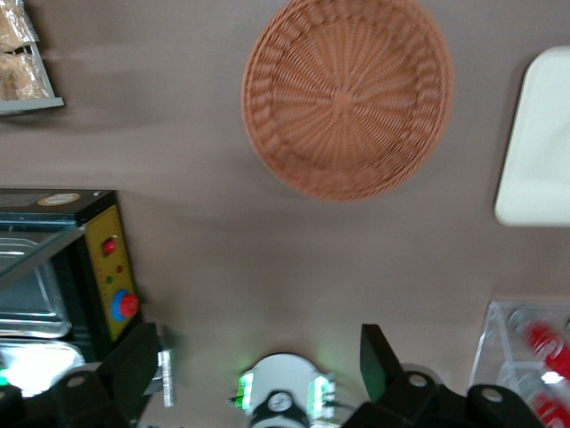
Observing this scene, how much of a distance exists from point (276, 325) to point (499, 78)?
582 millimetres

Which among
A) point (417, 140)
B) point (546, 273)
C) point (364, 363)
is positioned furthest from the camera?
point (546, 273)

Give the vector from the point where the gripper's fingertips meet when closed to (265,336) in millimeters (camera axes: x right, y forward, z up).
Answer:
(-34, 566, -197)

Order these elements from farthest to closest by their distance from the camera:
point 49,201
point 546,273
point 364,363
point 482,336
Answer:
point 482,336 > point 546,273 > point 49,201 > point 364,363

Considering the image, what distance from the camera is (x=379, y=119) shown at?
1.751ft

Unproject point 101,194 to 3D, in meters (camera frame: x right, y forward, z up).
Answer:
(-0.320, 0.590, 0.041)

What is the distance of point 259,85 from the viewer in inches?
19.72

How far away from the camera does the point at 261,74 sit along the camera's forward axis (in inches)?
19.47

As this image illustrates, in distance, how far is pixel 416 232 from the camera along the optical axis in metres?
0.61

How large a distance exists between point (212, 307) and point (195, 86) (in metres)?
0.42

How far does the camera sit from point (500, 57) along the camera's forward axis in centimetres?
49.7

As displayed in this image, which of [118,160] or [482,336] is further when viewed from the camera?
[482,336]

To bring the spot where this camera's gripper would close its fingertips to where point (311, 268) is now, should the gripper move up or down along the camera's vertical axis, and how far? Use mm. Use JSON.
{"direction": "down", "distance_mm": 43}

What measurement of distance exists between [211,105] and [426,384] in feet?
1.75

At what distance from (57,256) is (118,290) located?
134 mm

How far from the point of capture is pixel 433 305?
2.193 ft

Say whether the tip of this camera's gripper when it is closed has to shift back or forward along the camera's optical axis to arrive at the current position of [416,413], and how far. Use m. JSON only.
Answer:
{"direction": "back", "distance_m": 0.075}

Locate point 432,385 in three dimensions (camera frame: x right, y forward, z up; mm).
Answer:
(43, 102, -49)

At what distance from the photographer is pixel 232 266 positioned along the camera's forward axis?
668mm

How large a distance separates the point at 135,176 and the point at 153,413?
0.61 meters

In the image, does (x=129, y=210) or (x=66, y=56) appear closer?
(x=66, y=56)

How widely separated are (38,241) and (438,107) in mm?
618

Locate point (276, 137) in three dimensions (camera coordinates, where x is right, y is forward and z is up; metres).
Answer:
(-0.017, 0.545, 0.128)

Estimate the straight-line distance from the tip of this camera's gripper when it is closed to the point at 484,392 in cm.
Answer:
9.5

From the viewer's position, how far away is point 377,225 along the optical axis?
613 millimetres

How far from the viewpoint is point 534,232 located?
595mm

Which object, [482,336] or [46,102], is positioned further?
[482,336]
